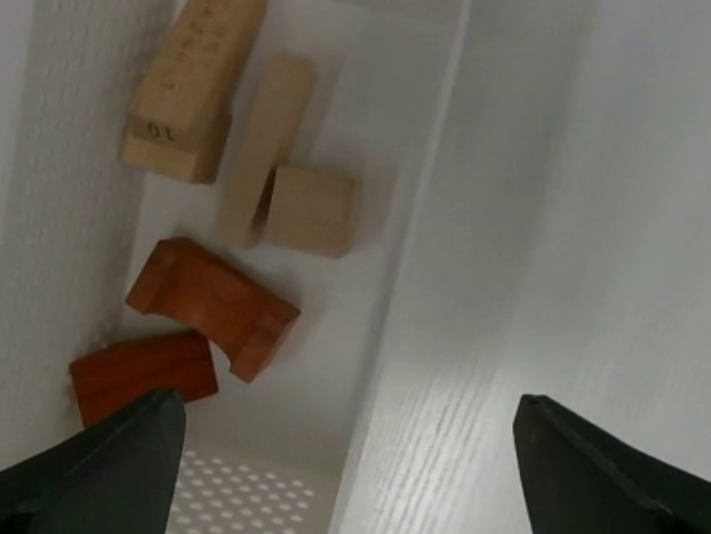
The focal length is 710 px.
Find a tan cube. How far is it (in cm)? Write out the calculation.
Position in the image: (315, 200)
Opposite edges: (269, 203), (354, 218)
Size in pixels = √((354 - 269)² + (218 - 203)²) = 86 px
Real size ≈ 3.1 cm
Depth = focal length · real size / size in pixels = 710 · 3.1 / 86 = 25.6 cm
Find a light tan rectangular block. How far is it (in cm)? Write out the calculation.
Position in the image: (279, 104)
Opposite edges: (227, 244), (297, 56)
Size in pixels = √((297 - 227)² + (244 - 56)²) = 201 px
Real size ≈ 7.5 cm
Depth = focal length · real size / size in pixels = 710 · 7.5 / 201 = 26.5 cm
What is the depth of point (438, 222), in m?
0.284
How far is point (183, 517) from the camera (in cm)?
25.9
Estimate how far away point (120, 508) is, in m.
0.114
